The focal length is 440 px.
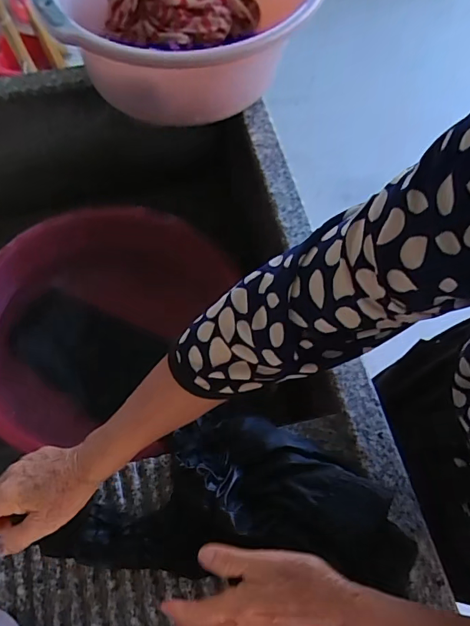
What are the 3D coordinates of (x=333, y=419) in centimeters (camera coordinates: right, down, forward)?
(9.9, 11.7, 46.2)

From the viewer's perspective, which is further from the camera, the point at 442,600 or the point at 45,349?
the point at 45,349

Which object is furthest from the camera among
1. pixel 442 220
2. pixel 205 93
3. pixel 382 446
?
pixel 205 93

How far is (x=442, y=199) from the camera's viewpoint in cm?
22.6

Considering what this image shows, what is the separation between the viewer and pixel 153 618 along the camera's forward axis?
0.37 meters

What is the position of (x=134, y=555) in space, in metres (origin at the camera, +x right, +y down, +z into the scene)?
(-0.096, 0.234, 0.374)

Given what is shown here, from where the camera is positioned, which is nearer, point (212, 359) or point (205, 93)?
point (212, 359)

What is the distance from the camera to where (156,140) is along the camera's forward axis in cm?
74.5

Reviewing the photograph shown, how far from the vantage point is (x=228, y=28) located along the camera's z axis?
0.60 meters

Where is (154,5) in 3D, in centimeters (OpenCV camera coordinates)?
(-9.8, -33.4, 56.3)

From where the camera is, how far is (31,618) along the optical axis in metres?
0.37

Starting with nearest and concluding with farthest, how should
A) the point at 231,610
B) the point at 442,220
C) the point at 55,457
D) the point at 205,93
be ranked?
1. the point at 442,220
2. the point at 231,610
3. the point at 55,457
4. the point at 205,93

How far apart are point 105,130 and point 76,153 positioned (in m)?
0.07

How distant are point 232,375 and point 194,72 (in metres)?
0.34

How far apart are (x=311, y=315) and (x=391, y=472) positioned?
0.700 ft

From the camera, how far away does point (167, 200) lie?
852 mm

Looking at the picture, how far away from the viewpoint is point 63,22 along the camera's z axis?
1.663 feet

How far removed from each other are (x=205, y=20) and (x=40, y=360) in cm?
46.3

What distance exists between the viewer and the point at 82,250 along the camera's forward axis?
65.4 centimetres

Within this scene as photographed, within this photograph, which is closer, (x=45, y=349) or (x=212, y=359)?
(x=212, y=359)

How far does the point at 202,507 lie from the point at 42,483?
0.492ft

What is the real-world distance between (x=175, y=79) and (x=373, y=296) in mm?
371

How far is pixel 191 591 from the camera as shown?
38.3 centimetres
